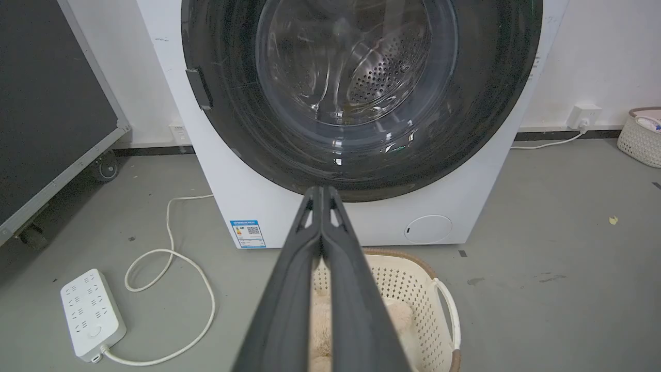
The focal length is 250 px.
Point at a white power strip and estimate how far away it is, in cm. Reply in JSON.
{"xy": [90, 315], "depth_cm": 55.2}
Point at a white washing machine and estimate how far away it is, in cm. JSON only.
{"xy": [248, 202], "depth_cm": 56.2}
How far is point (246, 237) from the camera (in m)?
0.641
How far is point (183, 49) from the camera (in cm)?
34.5
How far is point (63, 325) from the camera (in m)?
0.563
